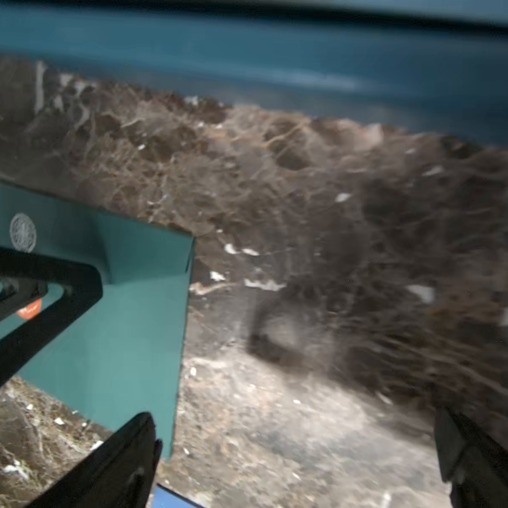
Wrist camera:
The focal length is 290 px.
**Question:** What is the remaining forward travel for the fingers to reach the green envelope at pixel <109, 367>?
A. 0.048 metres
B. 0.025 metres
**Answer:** A

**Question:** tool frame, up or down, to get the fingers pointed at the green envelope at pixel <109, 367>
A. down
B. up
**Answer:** A

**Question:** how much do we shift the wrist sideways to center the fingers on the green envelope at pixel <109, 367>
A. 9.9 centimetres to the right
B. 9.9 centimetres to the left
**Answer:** B

